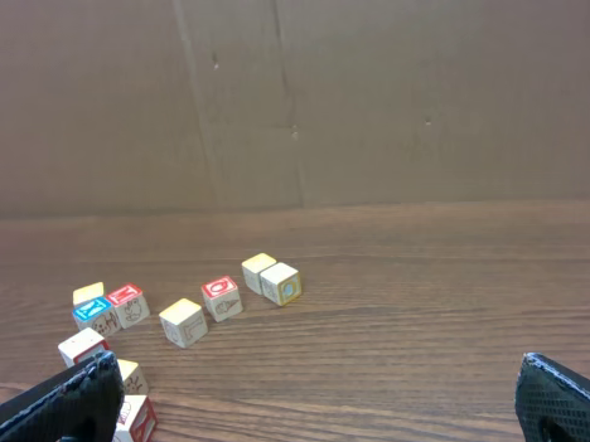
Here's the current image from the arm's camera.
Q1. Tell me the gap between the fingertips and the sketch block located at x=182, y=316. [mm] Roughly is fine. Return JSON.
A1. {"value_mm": 318}

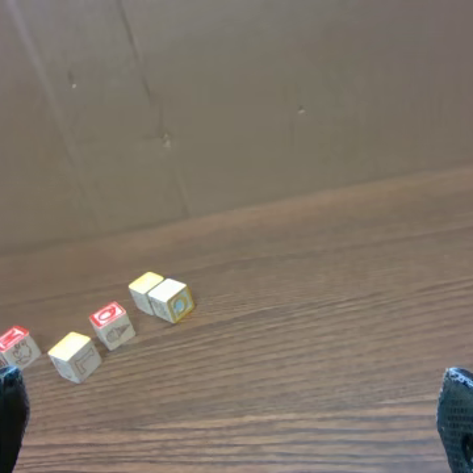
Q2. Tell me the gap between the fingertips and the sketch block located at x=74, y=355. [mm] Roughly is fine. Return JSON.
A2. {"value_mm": 326}

